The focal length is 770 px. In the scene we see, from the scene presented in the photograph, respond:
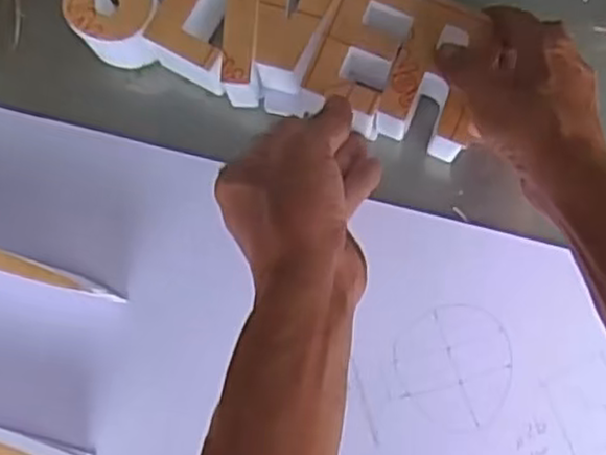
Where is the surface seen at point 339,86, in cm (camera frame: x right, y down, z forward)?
(2.2, -8.4, 45.9)

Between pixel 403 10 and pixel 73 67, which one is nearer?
pixel 403 10

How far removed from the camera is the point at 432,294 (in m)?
0.473

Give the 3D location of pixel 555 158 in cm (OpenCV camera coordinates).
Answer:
(12.0, -3.3, 35.5)

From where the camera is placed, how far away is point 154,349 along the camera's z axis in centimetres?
48.8

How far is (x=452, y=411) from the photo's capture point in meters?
0.462

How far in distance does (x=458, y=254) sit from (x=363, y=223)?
0.206 feet

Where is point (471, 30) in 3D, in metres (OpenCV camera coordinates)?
(0.103, -0.120, 0.463)

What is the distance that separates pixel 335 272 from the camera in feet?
1.184

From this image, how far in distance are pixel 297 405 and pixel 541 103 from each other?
0.616 ft

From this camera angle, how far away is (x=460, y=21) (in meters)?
0.464

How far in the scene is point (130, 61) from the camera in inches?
20.19

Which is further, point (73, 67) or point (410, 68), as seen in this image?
point (73, 67)

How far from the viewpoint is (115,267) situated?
1.633ft

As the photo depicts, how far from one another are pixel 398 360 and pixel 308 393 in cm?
14.7

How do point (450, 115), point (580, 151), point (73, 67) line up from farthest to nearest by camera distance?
point (73, 67) → point (450, 115) → point (580, 151)

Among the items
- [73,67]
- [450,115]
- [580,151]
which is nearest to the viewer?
[580,151]

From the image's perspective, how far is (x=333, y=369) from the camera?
349mm

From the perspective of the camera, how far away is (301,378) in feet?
1.097

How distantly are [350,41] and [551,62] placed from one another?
0.422ft

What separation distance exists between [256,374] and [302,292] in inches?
1.68

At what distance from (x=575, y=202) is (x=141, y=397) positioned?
0.952ft
